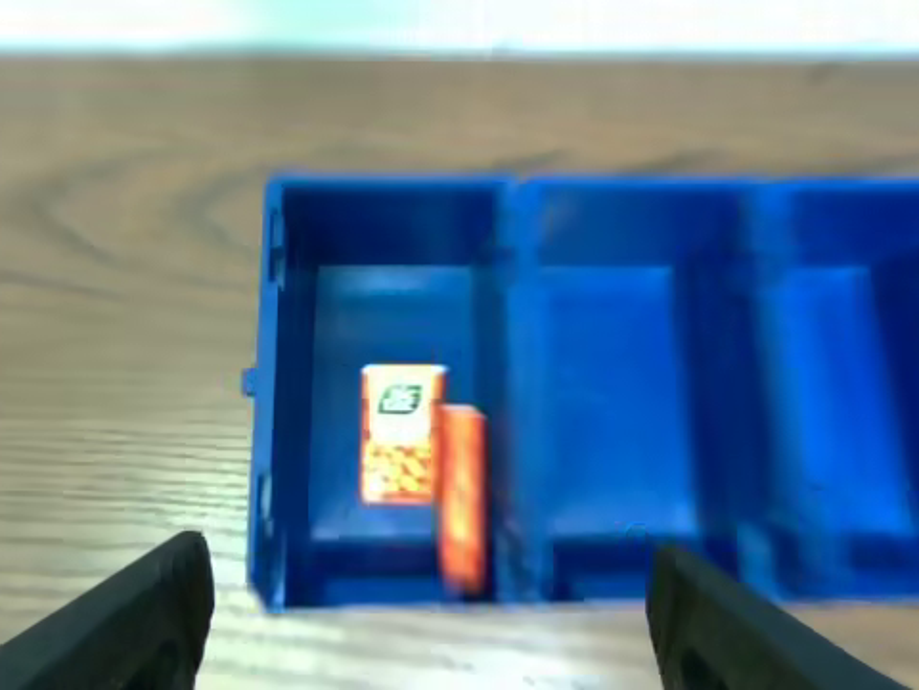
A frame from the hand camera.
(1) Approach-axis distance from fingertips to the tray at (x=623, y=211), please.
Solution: About 18.8 centimeters.
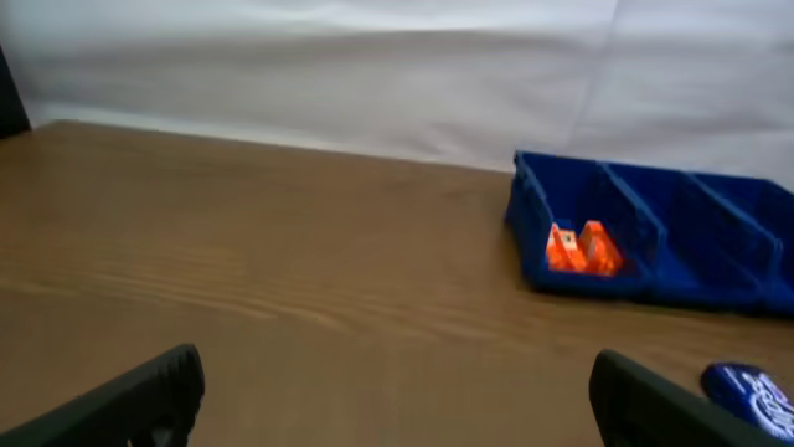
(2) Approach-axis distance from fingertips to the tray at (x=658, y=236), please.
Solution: About 24.1 centimeters.
